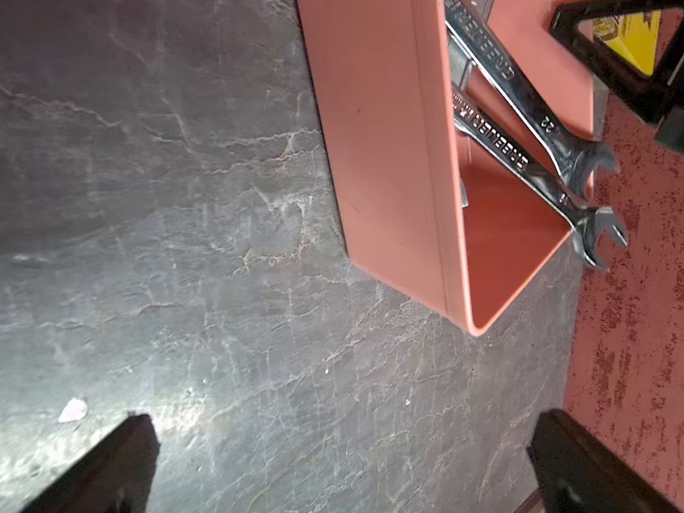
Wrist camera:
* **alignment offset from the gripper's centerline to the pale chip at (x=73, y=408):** Left 10.1 centimeters, then down 4.0 centimeters
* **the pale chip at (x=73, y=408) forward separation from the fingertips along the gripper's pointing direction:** 3.7 centimeters
